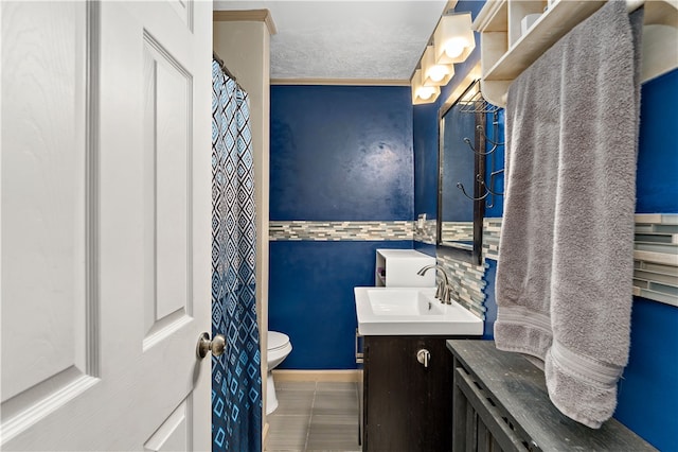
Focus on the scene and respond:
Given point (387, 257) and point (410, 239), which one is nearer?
point (387, 257)

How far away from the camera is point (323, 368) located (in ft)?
9.90

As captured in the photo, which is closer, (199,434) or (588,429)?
(588,429)

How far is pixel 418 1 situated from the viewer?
6.44 ft

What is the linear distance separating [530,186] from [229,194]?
1.14 meters

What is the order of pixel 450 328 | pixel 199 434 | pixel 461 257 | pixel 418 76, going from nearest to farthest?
pixel 199 434, pixel 450 328, pixel 461 257, pixel 418 76

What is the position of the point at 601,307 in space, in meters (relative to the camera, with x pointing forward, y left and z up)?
(0.64, -0.45, -0.14)

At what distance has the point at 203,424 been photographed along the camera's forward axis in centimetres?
93

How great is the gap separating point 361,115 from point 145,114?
253 centimetres

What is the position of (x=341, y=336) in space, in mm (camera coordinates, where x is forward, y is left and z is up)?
(3033, -22, -905)

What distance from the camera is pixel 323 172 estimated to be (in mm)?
3010

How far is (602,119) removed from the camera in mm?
660

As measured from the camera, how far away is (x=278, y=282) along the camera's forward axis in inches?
119

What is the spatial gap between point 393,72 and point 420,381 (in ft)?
7.34

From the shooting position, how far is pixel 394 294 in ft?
7.24

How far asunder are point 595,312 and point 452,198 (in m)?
1.42

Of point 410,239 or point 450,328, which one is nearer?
point 450,328

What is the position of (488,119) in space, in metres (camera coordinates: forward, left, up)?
(1.53, -0.62, 0.44)

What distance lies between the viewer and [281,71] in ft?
9.34

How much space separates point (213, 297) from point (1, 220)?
3.35 ft

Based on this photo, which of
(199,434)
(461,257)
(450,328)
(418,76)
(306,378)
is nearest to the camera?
(199,434)

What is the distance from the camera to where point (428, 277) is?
7.92 ft

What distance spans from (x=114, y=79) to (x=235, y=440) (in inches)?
57.0
